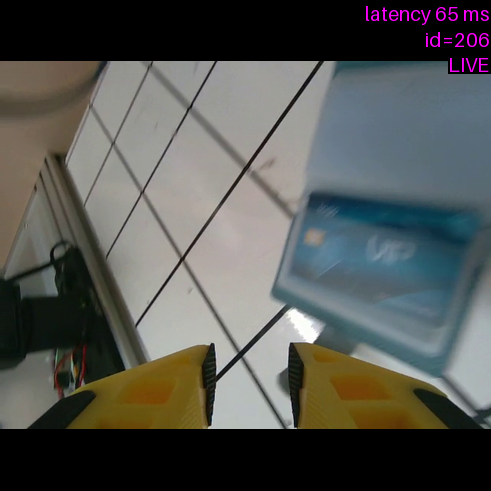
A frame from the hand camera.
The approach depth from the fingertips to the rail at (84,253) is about 27.9 centimeters.
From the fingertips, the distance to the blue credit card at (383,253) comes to 9.7 centimeters.
